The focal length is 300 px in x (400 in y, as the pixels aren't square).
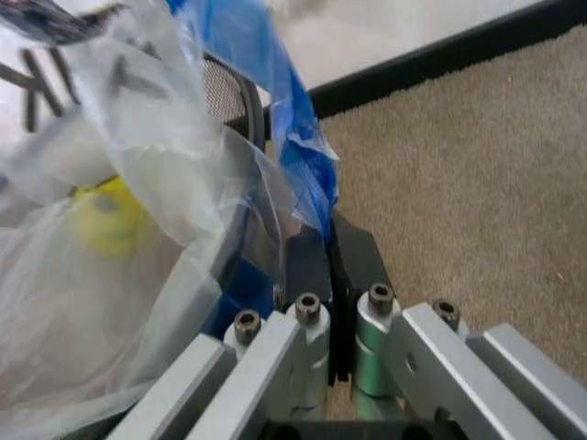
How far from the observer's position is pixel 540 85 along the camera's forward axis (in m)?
0.428

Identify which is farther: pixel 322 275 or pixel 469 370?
pixel 322 275

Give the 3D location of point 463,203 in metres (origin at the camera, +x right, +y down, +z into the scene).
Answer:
(0.234, -0.017, 0.393)

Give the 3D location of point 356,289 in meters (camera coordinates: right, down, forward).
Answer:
(0.021, 0.016, 0.092)

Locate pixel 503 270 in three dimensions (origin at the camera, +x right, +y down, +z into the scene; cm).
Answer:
(25.0, 4.4, 34.1)

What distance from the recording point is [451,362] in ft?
0.209

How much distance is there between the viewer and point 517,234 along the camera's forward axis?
35.4 centimetres

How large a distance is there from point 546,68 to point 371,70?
25.4cm

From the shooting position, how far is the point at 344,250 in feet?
0.349

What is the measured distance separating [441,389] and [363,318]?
2.5cm

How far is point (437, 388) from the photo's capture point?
6.6 cm

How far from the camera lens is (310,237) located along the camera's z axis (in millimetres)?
116

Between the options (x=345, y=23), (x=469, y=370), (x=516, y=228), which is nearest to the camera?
(x=469, y=370)

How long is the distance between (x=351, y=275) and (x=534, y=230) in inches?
14.61

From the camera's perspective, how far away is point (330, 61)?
475 mm

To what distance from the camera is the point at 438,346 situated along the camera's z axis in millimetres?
67

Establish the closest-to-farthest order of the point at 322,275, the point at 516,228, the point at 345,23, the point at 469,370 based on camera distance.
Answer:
the point at 469,370 → the point at 322,275 → the point at 516,228 → the point at 345,23

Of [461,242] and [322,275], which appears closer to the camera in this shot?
[322,275]

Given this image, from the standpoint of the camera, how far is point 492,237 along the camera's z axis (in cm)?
36.1

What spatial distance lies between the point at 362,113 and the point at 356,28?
106 mm

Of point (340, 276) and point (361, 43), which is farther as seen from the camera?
point (361, 43)

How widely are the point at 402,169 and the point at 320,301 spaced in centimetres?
39.6

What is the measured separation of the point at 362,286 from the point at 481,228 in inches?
13.98
